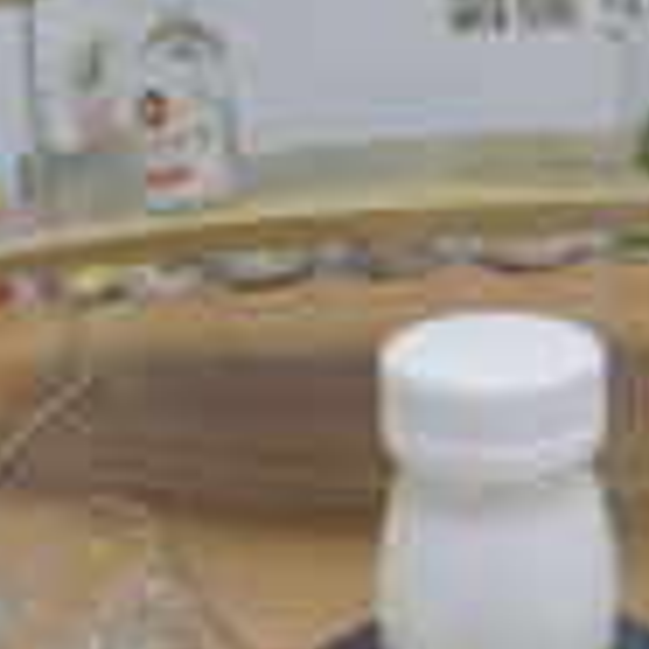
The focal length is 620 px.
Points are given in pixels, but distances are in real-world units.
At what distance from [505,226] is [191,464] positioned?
0.261 meters

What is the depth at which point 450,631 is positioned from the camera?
0.088 metres

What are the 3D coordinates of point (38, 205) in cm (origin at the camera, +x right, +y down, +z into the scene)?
(-20.2, -7.8, 38.2)

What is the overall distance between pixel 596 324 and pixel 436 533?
1.330 ft

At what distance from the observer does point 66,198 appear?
36.9 centimetres

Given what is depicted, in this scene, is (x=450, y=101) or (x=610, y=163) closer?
(x=610, y=163)

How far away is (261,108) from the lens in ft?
6.786

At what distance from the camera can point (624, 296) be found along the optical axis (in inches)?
19.14

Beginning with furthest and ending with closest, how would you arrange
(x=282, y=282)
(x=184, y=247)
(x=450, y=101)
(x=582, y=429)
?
(x=450, y=101) → (x=282, y=282) → (x=184, y=247) → (x=582, y=429)

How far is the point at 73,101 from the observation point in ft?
4.544

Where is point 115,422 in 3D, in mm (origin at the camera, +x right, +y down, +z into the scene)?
(-157, 69, 426)

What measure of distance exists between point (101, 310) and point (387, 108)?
150.9 cm

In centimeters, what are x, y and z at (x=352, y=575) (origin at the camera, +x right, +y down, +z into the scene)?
(0.8, 11.0, 25.4)

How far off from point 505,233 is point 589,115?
187.4 centimetres

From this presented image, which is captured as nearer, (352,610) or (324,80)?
(352,610)

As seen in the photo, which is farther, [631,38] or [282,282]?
[282,282]

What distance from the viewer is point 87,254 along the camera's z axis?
0.211 meters

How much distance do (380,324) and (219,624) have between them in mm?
350

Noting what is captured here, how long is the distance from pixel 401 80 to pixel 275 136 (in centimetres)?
48.5

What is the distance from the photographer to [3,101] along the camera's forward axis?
123.3cm

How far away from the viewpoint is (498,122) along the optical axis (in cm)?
184.5

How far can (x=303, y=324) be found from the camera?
54.1 centimetres

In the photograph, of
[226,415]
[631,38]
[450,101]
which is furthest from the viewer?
[450,101]
